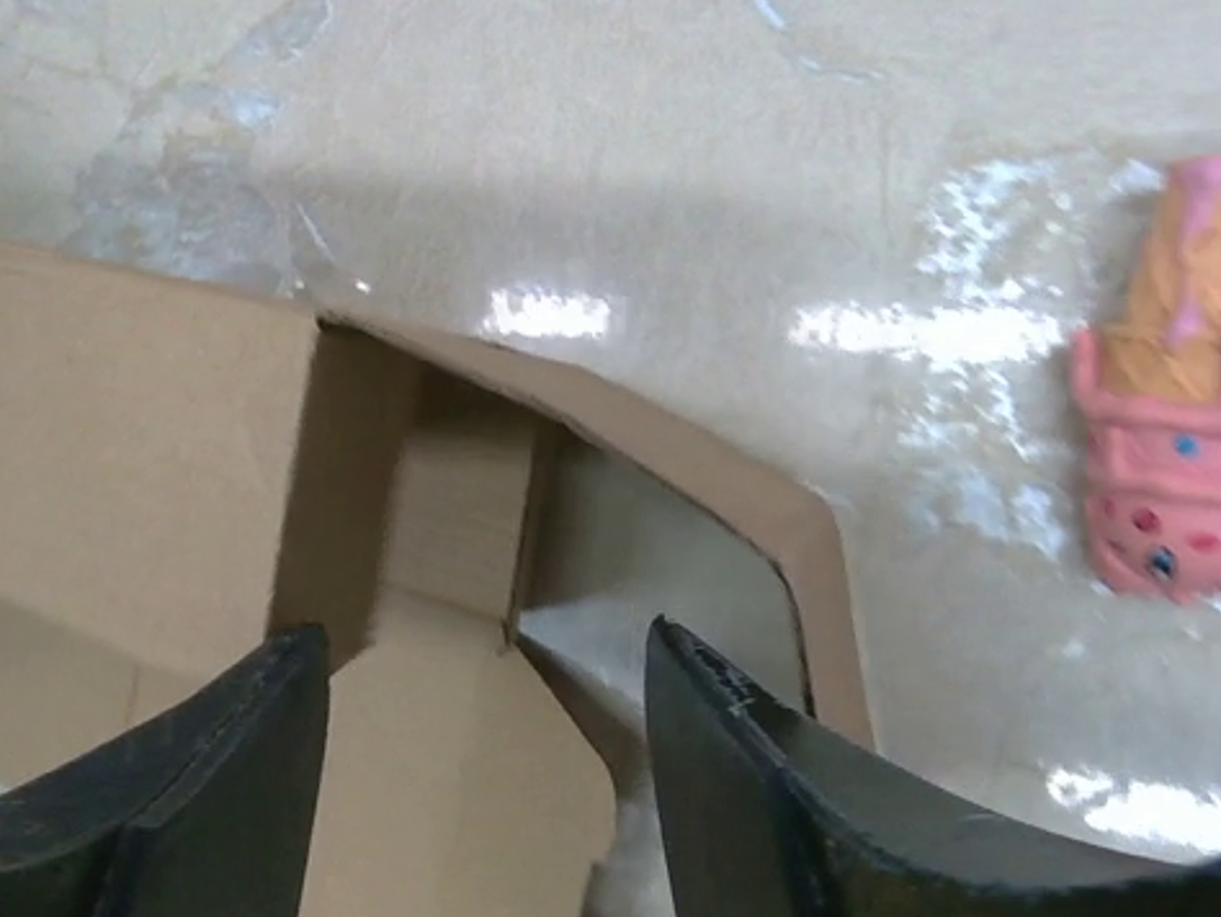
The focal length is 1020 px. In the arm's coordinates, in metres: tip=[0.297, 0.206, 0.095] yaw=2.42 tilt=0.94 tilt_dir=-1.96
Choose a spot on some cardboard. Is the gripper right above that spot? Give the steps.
Cardboard: pixel (163, 472)
Where the gripper would land: (635, 599)
Gap right in the picture ≈ -0.042 m
Gap up in the picture ≈ 0.025 m
Picture right, in the arm's axes = (cos(yaw), sin(yaw)) = (cos(2.42), sin(2.42)) = (-0.751, 0.661)
Picture up, in the arm's axes = (-sin(yaw), cos(yaw)) = (-0.661, -0.751)
Move = gap right * picture right + gap up * picture up = -0.042 * (-0.751, 0.661) + 0.025 * (-0.661, -0.751) = (0.015, -0.047) m
New position = tip + move = (0.297, 0.206) + (0.015, -0.047) = (0.312, 0.159) m
Distance to move = sqrt(0.015^2 + (-0.047)^2) = 0.049 m
Lined up (within 0.02 m)? 0.049 >= 0.02, so no
